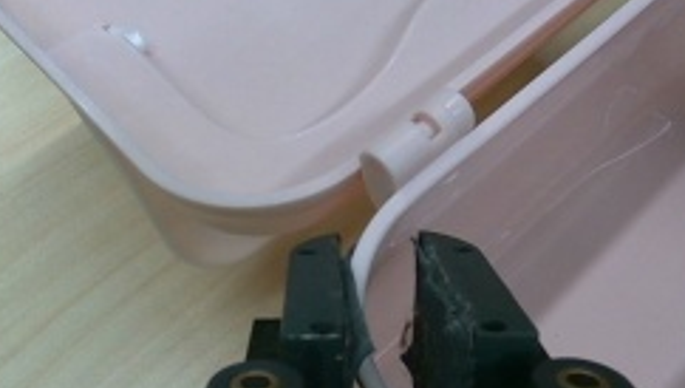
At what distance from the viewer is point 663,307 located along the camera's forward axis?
0.226 m

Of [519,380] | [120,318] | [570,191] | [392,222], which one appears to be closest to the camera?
[519,380]

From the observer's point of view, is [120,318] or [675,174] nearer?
[120,318]

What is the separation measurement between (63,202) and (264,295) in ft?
0.286

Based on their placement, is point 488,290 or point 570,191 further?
point 570,191

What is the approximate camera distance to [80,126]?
0.252 m

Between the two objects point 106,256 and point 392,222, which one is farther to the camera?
point 106,256

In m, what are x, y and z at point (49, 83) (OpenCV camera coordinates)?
(-0.124, -0.047, 0.262)

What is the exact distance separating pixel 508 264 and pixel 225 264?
10.5cm

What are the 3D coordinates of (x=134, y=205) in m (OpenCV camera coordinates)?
(-0.080, 0.005, 0.236)

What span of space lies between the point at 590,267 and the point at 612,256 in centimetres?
1.1

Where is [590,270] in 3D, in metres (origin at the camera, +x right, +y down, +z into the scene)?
(0.093, 0.029, 0.231)

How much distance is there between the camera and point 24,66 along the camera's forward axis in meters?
0.266

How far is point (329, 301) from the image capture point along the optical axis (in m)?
0.085

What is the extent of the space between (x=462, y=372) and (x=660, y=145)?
0.221 m

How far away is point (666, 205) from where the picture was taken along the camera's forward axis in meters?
0.247

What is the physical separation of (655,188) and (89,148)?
229mm

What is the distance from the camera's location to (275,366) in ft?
0.239

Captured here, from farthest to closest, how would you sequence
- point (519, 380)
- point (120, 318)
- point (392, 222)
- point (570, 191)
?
1. point (570, 191)
2. point (120, 318)
3. point (392, 222)
4. point (519, 380)

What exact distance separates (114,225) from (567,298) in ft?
0.562

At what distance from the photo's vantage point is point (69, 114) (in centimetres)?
25.5

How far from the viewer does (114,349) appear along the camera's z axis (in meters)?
0.208

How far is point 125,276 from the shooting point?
222 millimetres
